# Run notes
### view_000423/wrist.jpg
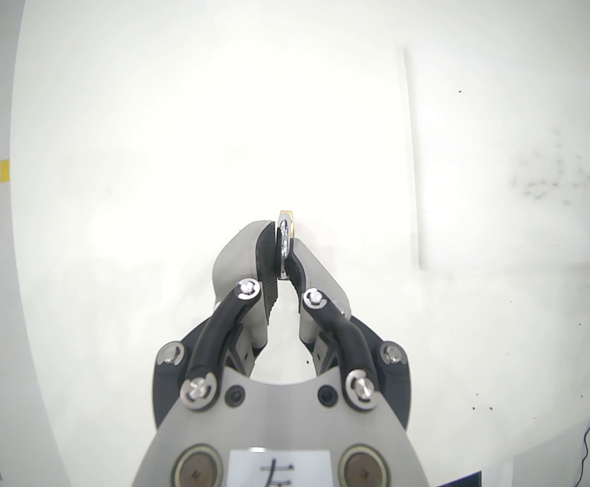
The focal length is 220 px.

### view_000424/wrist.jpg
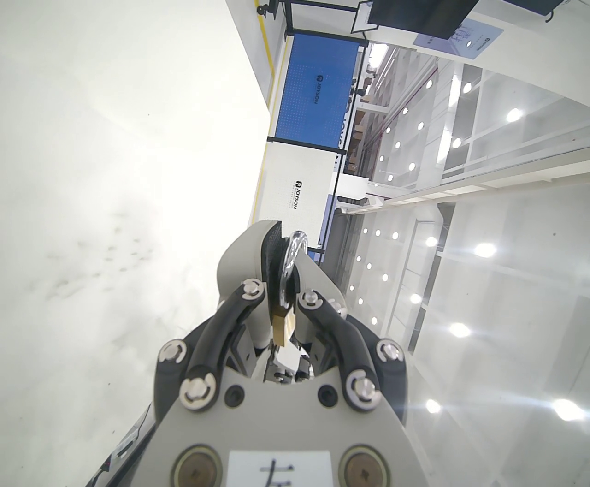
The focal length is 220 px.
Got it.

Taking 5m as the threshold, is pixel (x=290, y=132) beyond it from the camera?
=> no
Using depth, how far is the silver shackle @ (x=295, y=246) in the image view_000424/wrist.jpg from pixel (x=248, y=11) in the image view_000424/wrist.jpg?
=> 2.349m
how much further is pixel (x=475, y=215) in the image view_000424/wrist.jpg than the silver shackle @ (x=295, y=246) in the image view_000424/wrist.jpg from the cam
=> 3.782m
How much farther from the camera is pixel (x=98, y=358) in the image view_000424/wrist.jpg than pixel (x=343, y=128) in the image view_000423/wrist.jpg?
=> 0.028m
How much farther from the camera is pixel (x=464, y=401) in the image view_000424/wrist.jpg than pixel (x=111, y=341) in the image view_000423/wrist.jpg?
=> 3.229m
